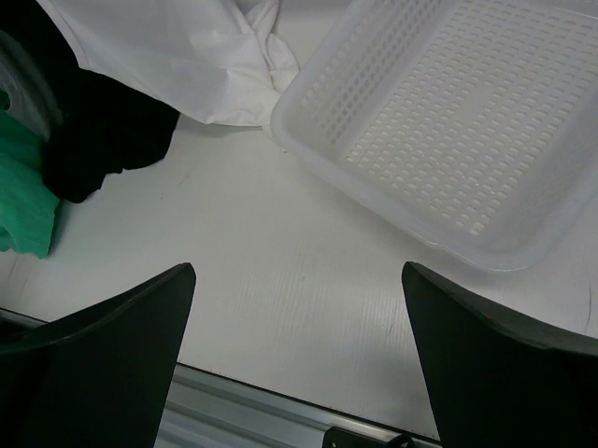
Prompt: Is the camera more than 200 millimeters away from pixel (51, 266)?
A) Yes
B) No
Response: A)

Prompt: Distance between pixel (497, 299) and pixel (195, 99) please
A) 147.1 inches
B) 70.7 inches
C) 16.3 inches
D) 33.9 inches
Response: C)

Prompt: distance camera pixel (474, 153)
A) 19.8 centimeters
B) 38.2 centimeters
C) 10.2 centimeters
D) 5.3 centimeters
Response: B)

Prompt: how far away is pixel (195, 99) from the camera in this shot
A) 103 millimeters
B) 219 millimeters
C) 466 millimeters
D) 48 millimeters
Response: C)

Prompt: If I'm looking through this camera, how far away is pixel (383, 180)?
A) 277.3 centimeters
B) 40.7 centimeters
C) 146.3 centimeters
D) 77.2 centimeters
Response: B)

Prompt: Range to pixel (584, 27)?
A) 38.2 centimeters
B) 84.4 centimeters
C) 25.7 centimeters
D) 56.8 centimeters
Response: A)

